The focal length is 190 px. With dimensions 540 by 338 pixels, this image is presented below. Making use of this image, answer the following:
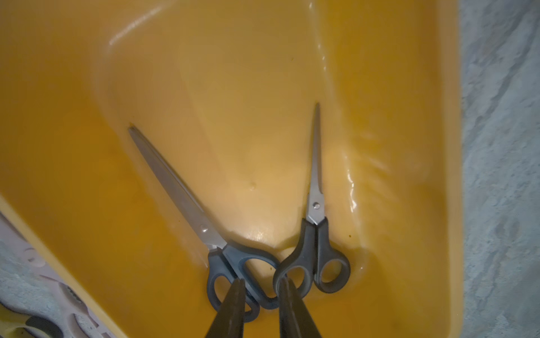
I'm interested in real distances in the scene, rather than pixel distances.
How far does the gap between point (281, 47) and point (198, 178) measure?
0.318ft

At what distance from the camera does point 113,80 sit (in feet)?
0.39

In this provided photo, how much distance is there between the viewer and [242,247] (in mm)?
154

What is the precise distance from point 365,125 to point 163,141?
131mm

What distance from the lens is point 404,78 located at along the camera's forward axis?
7.8 cm

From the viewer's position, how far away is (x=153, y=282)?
122 mm

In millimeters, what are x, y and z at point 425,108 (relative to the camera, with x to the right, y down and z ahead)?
(64, -25, 75)

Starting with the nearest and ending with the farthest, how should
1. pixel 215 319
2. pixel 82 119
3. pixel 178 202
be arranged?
pixel 215 319 → pixel 82 119 → pixel 178 202

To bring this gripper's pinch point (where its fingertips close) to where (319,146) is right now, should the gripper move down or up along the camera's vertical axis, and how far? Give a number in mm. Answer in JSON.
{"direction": "up", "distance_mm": 68}

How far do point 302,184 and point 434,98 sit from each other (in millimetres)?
84

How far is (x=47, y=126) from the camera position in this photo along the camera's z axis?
3.59 inches

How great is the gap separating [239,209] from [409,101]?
117 mm

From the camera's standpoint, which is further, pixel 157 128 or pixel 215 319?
pixel 157 128

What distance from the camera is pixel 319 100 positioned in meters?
0.12

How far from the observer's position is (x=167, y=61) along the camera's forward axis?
0.377ft

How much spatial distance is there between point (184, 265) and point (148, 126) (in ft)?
0.33

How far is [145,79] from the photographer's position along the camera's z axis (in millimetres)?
118

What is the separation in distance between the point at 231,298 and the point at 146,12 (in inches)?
5.71

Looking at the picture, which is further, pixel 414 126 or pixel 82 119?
pixel 82 119

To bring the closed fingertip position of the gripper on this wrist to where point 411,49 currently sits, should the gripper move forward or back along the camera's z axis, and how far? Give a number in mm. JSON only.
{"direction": "back", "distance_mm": 24}

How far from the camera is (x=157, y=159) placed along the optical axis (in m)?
0.13

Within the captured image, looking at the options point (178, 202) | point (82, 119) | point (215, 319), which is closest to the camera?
point (215, 319)

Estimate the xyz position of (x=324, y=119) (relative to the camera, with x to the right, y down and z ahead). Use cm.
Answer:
(4.0, -3.4, 12.4)

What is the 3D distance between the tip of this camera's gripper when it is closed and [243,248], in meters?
0.06

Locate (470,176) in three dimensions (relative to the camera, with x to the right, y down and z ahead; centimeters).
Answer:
(15.1, 0.1, 13.8)

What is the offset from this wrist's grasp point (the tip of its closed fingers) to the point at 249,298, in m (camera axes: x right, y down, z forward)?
(-0.013, 0.047, 0.066)

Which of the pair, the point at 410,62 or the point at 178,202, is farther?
the point at 178,202
